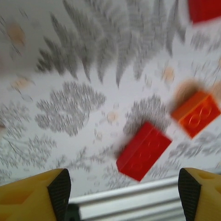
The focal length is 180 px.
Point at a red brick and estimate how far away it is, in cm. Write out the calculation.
Pixel: (143, 150)
Edges: (124, 174), (159, 130)
Apparent size = √((159 − 124)² + (174 − 130)²) = 56 px
Actual size ≈ 6.4 cm
Depth = focal length × actual size ÷ apparent size = 180 × 6.4 ÷ 56 = 20.6 cm
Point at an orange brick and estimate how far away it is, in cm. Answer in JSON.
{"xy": [196, 113], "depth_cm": 20.0}
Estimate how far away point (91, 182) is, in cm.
22.5
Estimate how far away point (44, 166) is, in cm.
20.5
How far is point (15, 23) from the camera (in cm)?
15.7
